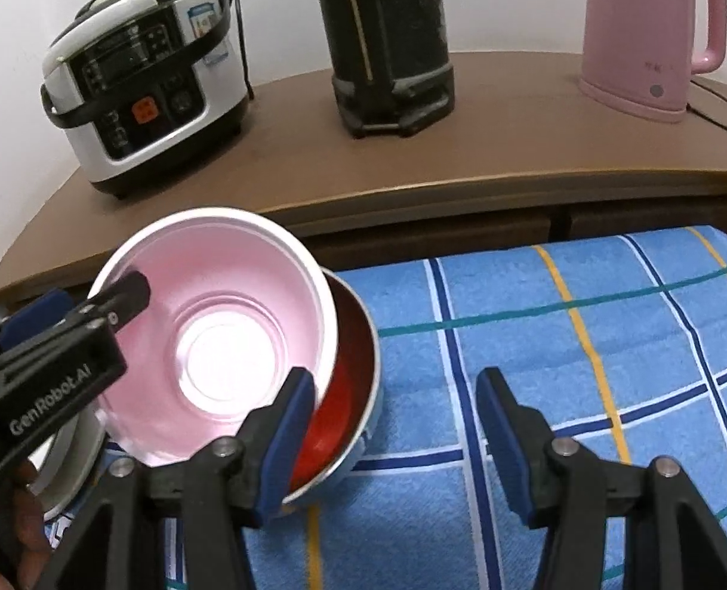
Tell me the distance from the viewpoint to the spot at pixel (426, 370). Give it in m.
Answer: 0.190 m
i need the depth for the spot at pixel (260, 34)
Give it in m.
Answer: 0.450 m
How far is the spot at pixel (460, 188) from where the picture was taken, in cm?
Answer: 22.6 cm
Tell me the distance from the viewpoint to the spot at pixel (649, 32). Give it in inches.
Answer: 7.9 in
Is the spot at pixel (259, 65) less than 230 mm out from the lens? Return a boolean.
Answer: False
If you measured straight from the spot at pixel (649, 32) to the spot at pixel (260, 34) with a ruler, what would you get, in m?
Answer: 0.531 m
